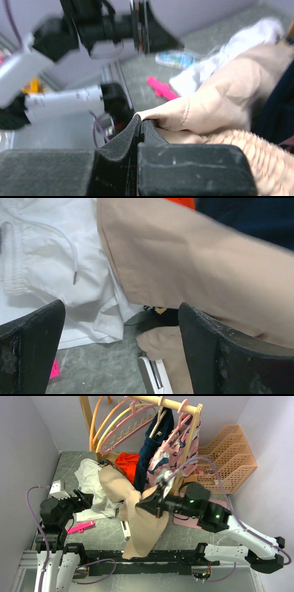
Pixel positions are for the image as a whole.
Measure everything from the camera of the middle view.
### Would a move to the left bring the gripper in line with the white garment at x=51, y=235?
yes

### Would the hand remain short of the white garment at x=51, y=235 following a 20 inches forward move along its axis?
no

